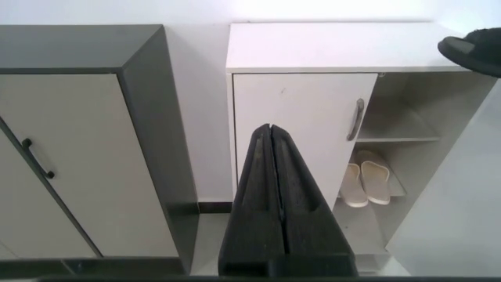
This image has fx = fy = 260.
How many inches is the white slipper from the camera along each axis? The axes are x right, y down, z forward; give signed x, y, z.
14.9, 3.3, 31.1
